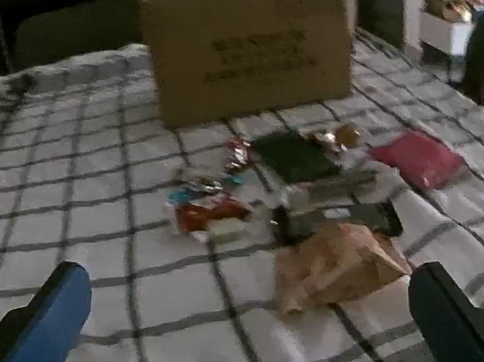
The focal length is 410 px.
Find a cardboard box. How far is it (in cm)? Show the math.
Location: (237, 45)
Endpoints: (151, 58), (348, 29)
Size in pixels = √((348 − 151)² + (58 − 29)²) = 199 px
True size ≈ 21.7 cm
Depth = focal length × true size / size in pixels = 410 × 21.7 / 199 = 44.7 cm
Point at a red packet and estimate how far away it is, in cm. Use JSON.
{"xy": [419, 156], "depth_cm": 33.0}
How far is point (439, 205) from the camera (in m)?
0.297
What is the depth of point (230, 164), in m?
0.373
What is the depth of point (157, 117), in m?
0.493
